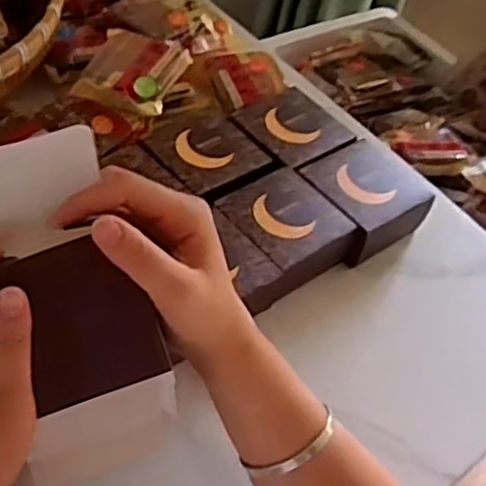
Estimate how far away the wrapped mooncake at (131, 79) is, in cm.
67.0
